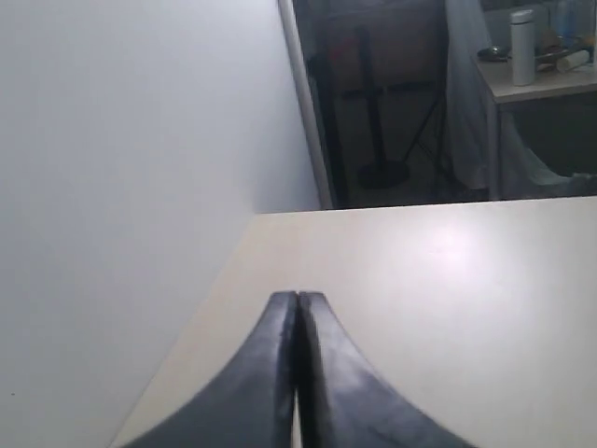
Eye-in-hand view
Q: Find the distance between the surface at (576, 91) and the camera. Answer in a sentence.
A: The depth is 1.46 metres.
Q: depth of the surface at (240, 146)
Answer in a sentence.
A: I'd estimate 0.99 metres.
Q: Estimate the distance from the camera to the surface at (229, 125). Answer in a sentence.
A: I'd say 0.95 metres.
